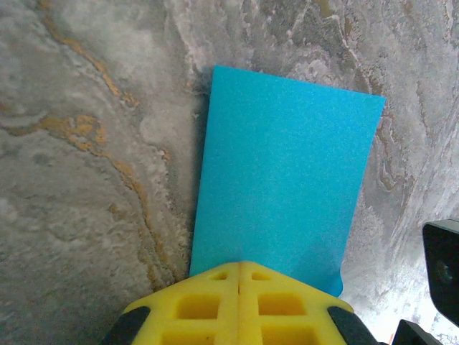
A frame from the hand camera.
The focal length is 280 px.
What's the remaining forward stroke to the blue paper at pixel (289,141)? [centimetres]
1.0 cm
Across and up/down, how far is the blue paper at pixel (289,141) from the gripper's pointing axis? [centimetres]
right 1.5 cm, then up 4.4 cm
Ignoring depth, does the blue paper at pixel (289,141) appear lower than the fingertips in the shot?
no
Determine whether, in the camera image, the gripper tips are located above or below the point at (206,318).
above
